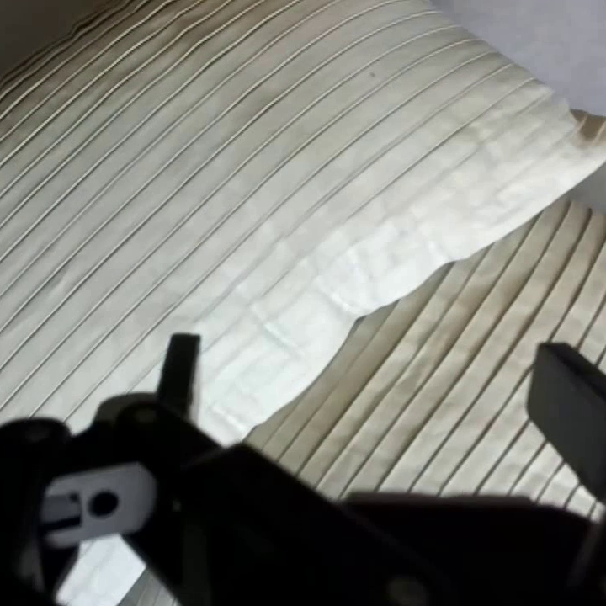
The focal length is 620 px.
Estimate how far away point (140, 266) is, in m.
0.298
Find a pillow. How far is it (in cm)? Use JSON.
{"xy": [224, 171], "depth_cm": 30.2}
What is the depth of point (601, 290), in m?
0.374
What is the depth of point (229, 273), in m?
0.300
